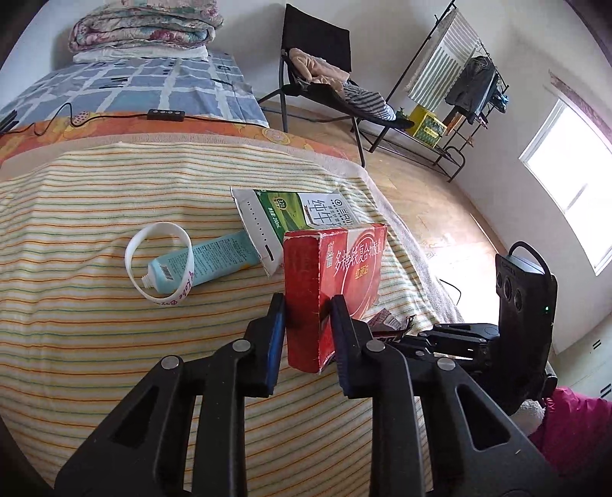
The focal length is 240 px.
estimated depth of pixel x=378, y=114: 866 millimeters
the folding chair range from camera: 1065 millimeters
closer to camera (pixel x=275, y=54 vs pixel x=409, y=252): Pixel x=409, y=252
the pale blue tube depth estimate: 173 millimeters
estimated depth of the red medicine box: 134 millimeters
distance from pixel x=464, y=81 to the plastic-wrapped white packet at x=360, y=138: Not in this picture
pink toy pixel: Not in frame
